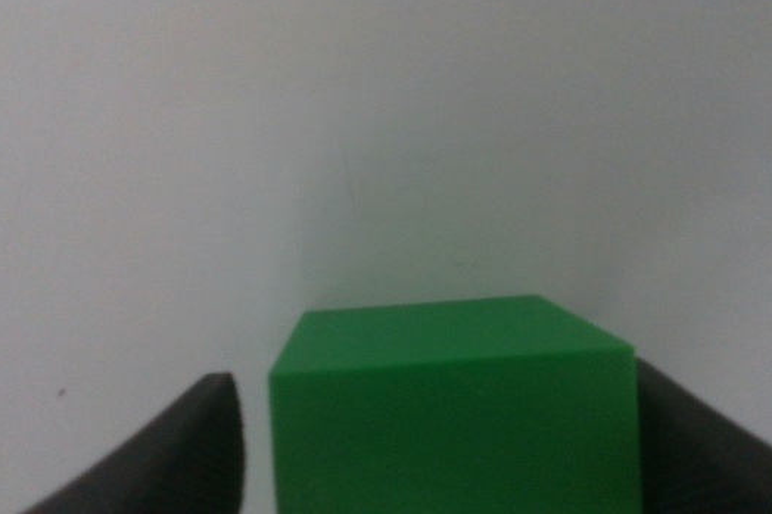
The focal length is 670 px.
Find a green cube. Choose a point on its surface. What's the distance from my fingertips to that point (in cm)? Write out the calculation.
Where the fingertips would meet: pixel (437, 412), depth: about 11.9 cm
Green cube: pixel (454, 404), depth: about 9.9 cm
Ahead = object depth - fingertip depth = 9.9 - 11.9 = -2.0 cm
Right of the fingertips: about 0.2 cm
Down from the fingertips: about -0.6 cm
Total distance = sqrt(ahead^2 + right^2 + down^2) = sqrt((-2.0)^2 + 0.2^2 + (-0.6)^2) = 2.1 cm
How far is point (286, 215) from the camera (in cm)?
15.2
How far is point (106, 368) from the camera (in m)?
0.151
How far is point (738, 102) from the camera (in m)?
0.158
